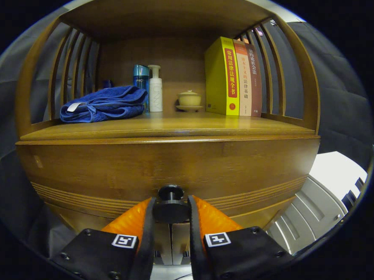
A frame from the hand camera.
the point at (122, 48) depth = 16.7 inches.
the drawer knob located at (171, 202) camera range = 4.6 inches.
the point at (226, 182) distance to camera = 6.5 inches.
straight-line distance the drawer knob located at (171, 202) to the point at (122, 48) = 25.6 inches.
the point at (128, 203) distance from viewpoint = 5.8 inches.
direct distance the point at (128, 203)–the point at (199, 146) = 4.7 inches.
